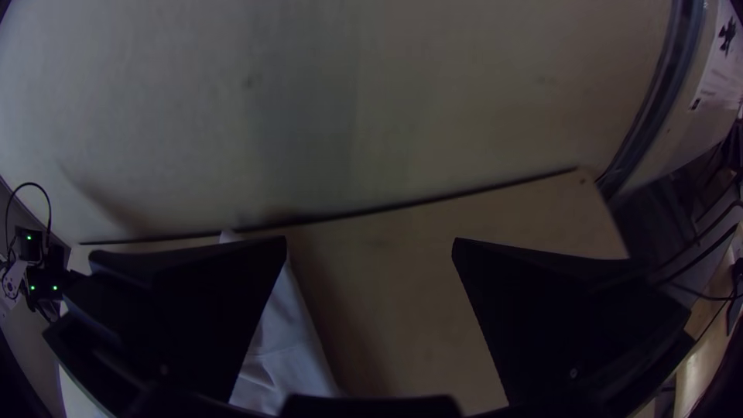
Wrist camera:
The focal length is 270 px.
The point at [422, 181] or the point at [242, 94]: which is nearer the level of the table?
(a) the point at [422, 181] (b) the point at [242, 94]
a
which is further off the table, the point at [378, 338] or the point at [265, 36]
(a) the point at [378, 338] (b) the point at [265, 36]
b
